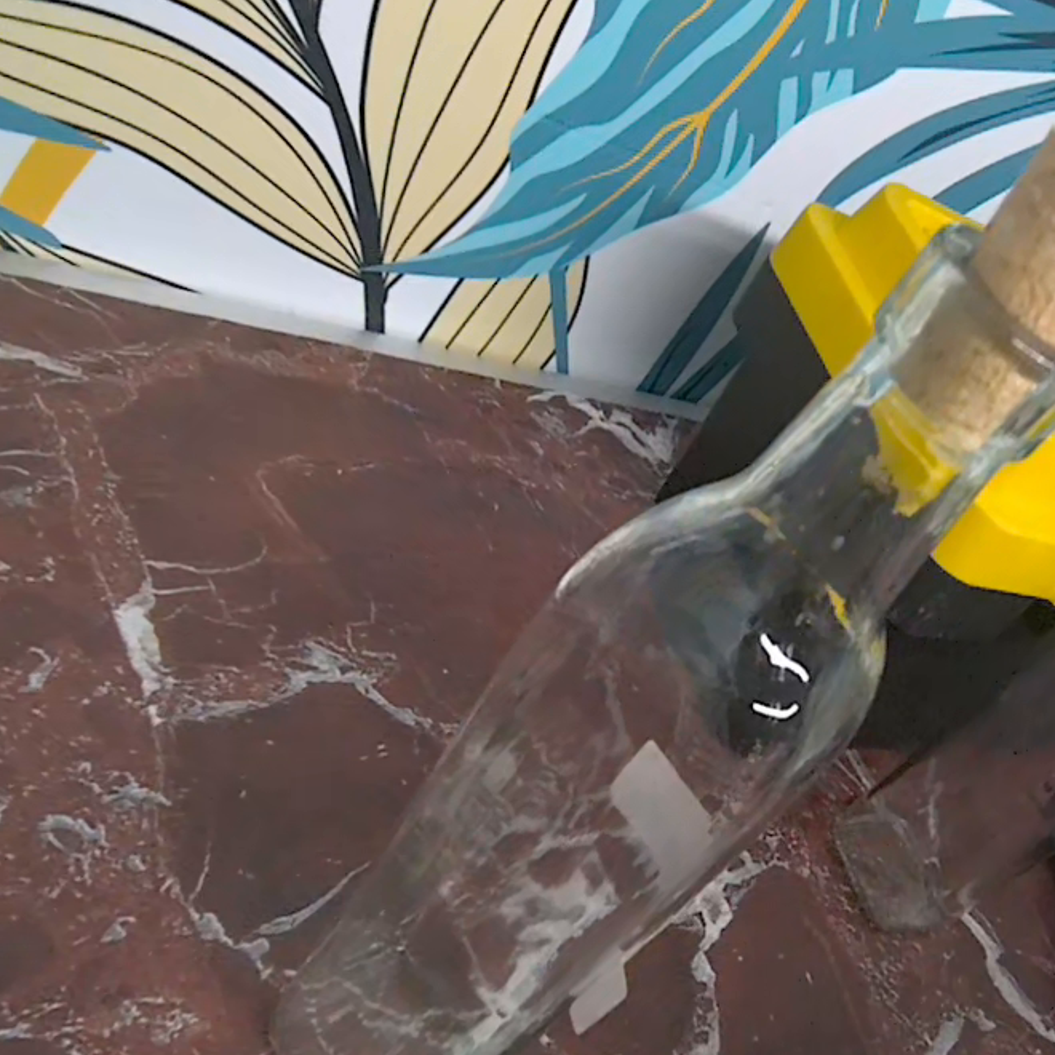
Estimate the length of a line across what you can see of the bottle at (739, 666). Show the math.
Actual size ≈ 5.2 cm
Edge pixels: (602, 543), (835, 752)
Apparent size = √((835 - 602)² + (752 - 543)²) = 313 px
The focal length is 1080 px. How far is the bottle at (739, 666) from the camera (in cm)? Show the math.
Distance = focal length × actual size / apparent size = 1080 × 5.2 / 313 = 17.9 cm
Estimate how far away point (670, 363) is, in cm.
64.0
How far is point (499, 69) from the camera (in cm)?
46.2
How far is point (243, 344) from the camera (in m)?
0.454
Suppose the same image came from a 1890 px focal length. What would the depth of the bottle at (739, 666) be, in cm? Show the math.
Distance = focal length × actual size / apparent size = 1890 × 5.2 / 313 = 31.4 cm
